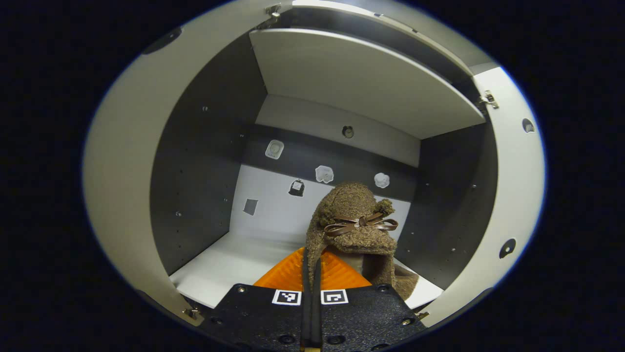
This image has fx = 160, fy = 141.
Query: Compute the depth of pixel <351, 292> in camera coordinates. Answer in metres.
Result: 0.061 m, roughly.
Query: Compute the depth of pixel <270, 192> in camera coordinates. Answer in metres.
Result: 0.353 m, roughly.
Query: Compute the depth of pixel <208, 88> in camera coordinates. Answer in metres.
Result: 0.130 m, roughly.
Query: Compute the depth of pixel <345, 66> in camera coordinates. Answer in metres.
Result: 0.207 m, roughly.
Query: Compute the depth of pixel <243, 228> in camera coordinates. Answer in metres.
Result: 0.355 m, roughly.
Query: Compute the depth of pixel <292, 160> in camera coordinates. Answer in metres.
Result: 0.352 m, roughly.
